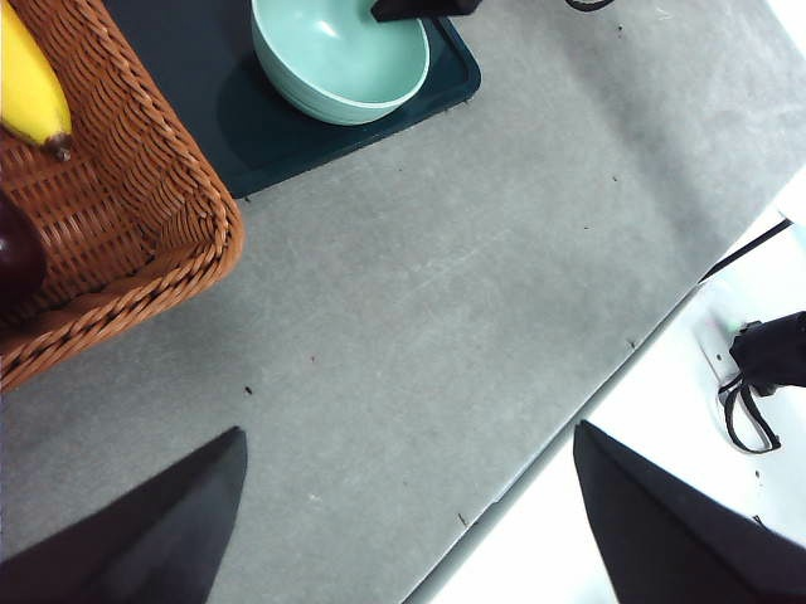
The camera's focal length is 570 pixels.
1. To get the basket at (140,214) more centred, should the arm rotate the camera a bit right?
no
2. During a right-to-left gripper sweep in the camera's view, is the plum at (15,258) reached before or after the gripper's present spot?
after
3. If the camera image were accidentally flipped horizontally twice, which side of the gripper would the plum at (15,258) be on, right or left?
left
